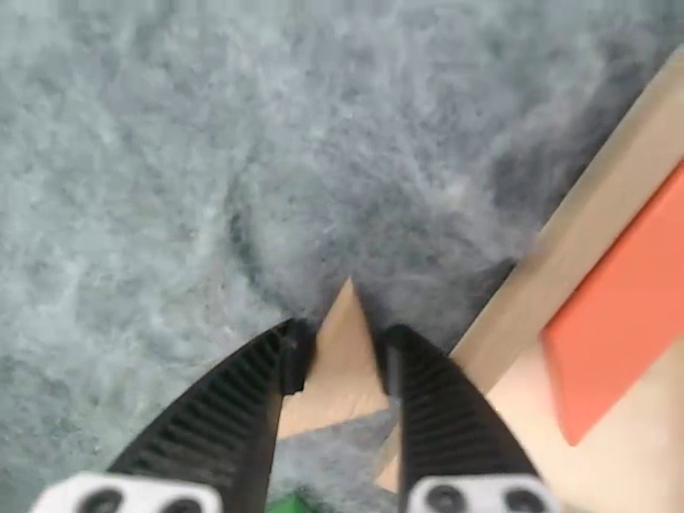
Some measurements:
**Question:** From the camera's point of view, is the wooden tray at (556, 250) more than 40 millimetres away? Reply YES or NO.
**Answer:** YES

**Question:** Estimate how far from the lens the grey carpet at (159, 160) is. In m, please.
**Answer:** The grey carpet at (159, 160) sits about 0.103 metres away.

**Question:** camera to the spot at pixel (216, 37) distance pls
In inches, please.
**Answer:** I'd estimate 3.7 inches.

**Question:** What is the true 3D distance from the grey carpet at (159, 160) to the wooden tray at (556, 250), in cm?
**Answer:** About 8.5 centimetres, straight-line.

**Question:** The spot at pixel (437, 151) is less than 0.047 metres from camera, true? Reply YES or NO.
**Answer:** NO

